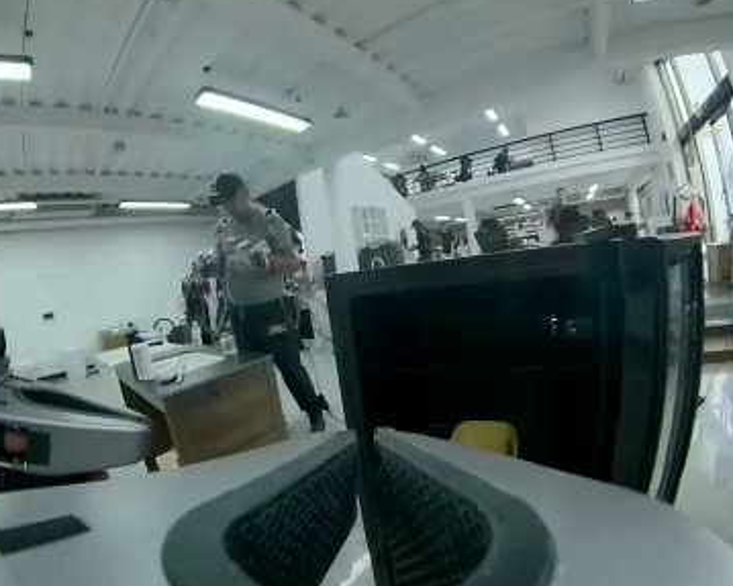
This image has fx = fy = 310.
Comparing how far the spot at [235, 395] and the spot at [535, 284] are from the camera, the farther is the spot at [235, 395].
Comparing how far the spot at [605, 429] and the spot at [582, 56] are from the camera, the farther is the spot at [582, 56].
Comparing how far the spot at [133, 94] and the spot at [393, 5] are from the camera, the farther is the spot at [133, 94].
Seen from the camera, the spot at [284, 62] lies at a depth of 2.18 meters.
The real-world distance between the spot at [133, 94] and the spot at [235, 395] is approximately 2.84 meters.
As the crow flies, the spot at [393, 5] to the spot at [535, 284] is 2.41 meters.
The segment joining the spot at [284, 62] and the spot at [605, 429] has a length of 2.98 meters.
